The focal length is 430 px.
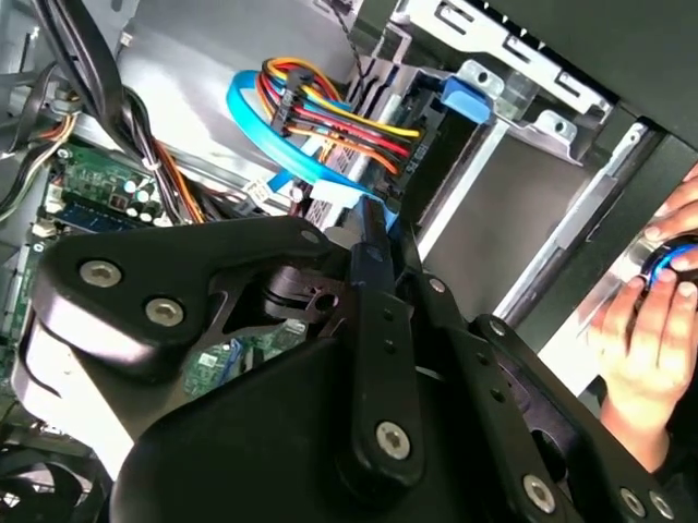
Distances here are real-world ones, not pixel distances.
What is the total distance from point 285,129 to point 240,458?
0.394 feet

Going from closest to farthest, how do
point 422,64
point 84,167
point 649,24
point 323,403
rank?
point 323,403 → point 649,24 → point 422,64 → point 84,167

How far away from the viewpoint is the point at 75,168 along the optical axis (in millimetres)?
278

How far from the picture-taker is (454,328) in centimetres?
10.3

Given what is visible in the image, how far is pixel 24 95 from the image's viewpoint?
0.663 ft

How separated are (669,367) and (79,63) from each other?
461 millimetres

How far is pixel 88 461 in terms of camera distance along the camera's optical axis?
325mm

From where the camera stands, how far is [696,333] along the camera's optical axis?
14.15 inches

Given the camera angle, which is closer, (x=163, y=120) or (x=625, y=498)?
(x=625, y=498)

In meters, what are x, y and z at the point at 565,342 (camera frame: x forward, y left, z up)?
(0.425, -0.216, -0.083)

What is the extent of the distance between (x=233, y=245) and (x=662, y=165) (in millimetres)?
151

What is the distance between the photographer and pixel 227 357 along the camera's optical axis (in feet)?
1.162

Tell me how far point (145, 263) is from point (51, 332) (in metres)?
0.018

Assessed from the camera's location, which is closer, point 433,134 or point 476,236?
point 433,134

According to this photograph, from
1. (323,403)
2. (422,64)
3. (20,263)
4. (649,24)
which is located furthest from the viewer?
(20,263)

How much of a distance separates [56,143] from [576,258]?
0.288m

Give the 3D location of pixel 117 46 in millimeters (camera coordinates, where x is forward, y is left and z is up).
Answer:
(215, 116, 107)

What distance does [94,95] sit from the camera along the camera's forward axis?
180mm

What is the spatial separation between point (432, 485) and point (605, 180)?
139mm

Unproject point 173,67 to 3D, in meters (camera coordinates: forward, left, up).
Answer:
(0.273, 0.111, 0.122)

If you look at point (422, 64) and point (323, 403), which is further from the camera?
point (422, 64)

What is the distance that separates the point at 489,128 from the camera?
0.159 metres

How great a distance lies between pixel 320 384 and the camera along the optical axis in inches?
3.09
